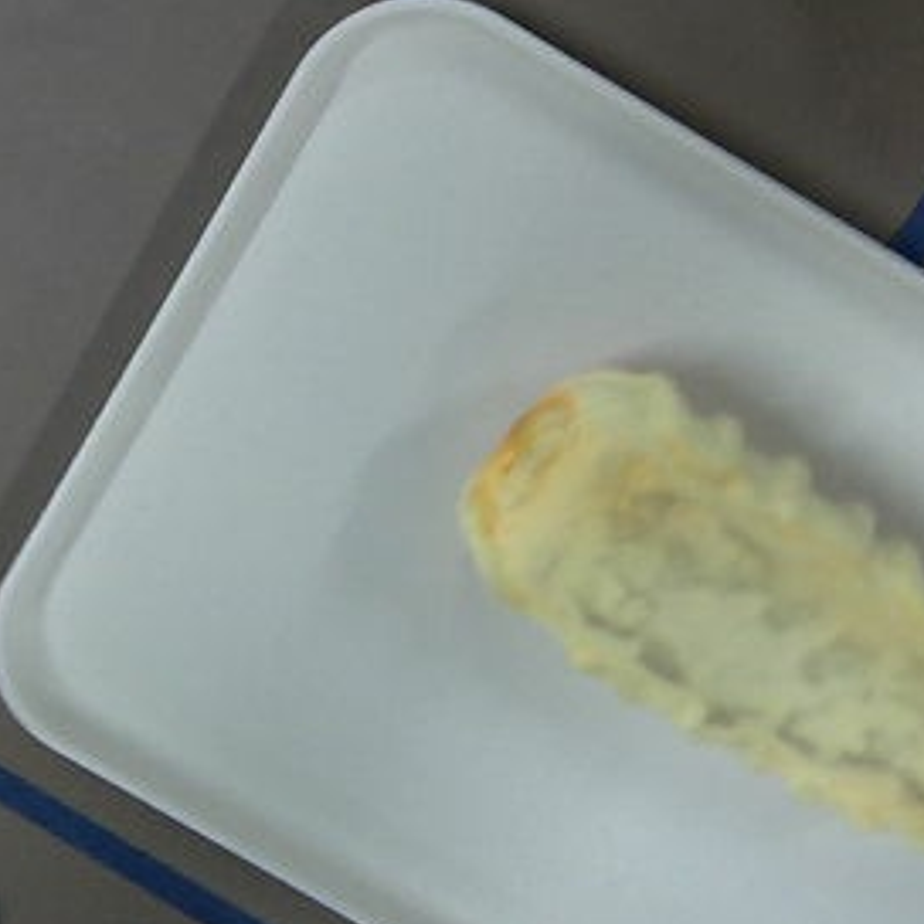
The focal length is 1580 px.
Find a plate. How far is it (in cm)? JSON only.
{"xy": [246, 616], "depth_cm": 41.7}
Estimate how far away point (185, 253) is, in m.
0.397
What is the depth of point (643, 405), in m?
0.364
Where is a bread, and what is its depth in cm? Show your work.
Location: (735, 599)
Edges: (698, 736), (846, 508)
Size in pixels = √((846 - 698)² + (736 - 508)²) = 272 px
True size ≈ 6.4 cm
Distance from the camera = focal length · true size / size in pixels = 1580 · 6.4 / 272 = 37.2 cm
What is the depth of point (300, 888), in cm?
42.4
